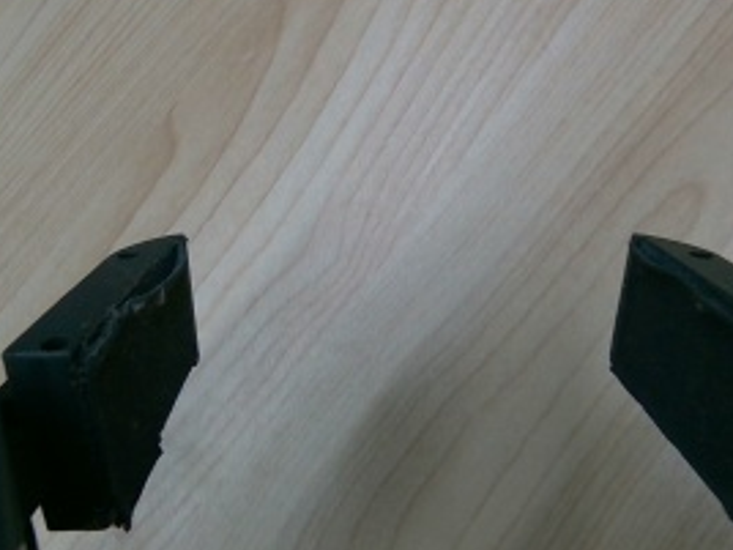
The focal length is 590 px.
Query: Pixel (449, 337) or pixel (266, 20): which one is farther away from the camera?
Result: pixel (266, 20)
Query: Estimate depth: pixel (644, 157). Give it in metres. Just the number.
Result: 0.133
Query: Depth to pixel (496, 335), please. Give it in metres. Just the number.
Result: 0.128
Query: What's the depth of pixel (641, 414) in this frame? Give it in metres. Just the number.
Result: 0.115
